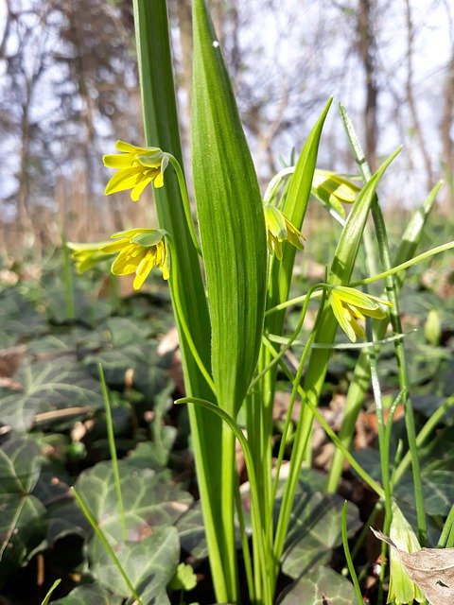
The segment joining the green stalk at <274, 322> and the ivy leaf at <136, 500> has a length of 10.4 centimeters.
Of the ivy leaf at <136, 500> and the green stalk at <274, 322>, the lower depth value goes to the green stalk.
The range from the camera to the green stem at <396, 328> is 19.7 centimeters.
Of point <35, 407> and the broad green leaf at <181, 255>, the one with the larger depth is point <35, 407>.
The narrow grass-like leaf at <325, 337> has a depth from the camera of 20.6 centimeters.
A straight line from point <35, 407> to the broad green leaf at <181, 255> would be 15.3 centimeters long.
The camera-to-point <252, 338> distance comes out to 18.7 centimeters.
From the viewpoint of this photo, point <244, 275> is 18.2 centimeters away.
